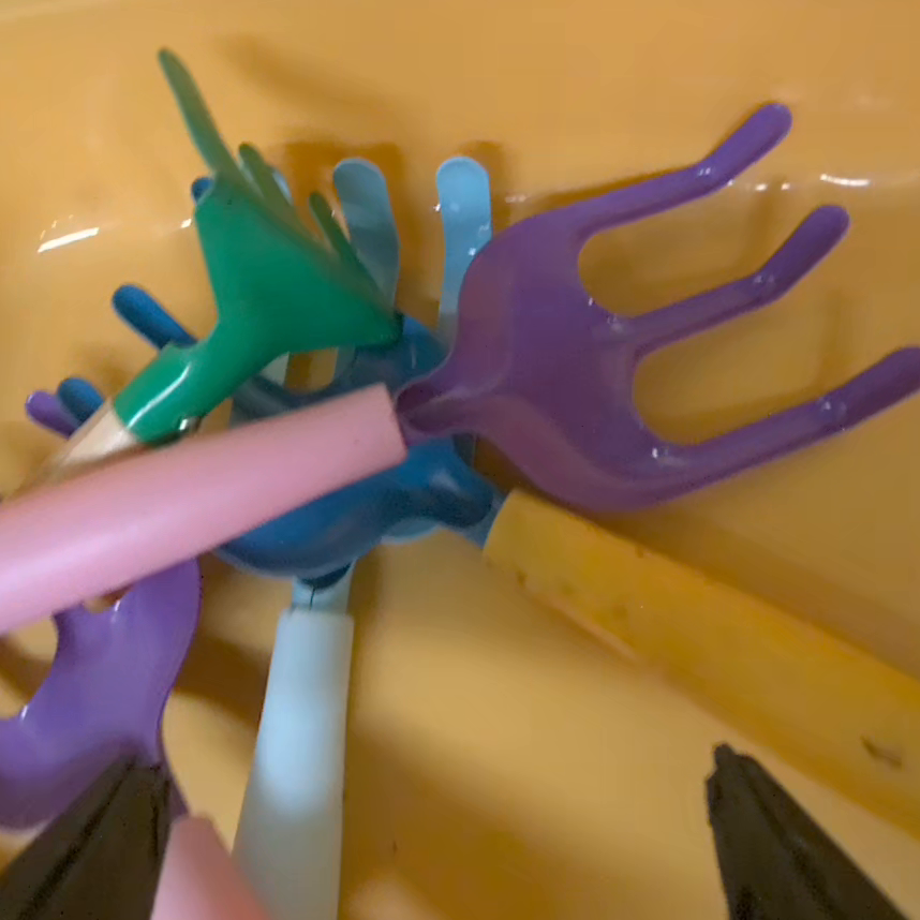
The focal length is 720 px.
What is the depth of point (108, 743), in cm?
16.2
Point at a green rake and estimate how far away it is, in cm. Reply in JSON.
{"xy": [266, 290], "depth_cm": 15.5}
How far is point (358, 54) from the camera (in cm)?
17.4
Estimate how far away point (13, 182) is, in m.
0.207
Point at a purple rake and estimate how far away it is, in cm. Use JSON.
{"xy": [578, 394], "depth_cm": 16.4}
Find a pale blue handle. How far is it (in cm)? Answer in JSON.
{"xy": [293, 739], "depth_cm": 14.9}
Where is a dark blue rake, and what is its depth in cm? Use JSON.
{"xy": [347, 514], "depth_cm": 16.2}
